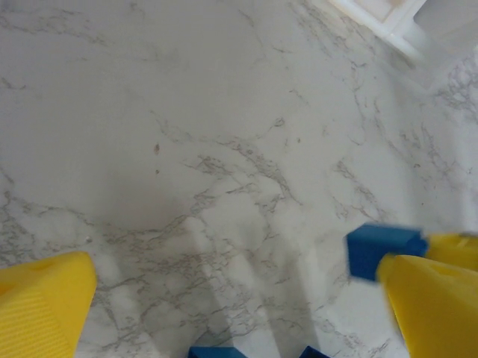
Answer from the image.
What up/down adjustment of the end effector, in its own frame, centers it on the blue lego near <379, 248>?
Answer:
Down: 54 millimeters
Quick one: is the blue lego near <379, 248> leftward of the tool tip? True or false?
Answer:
False
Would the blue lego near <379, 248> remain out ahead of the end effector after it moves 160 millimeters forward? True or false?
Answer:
False
